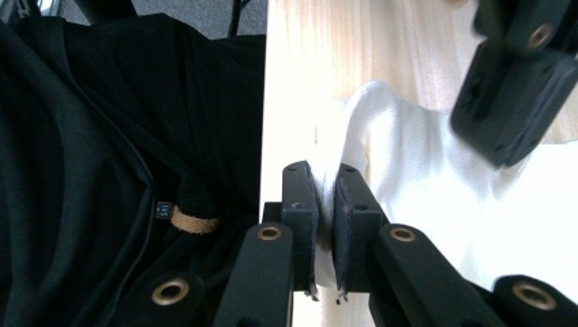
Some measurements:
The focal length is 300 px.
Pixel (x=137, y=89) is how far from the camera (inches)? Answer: 9.3
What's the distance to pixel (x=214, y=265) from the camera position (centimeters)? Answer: 23.8
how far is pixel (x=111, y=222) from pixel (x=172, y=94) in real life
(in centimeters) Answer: 10.9
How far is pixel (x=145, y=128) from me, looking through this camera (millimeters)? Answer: 232
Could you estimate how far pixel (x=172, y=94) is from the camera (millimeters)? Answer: 244
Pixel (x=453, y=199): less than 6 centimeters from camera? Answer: no
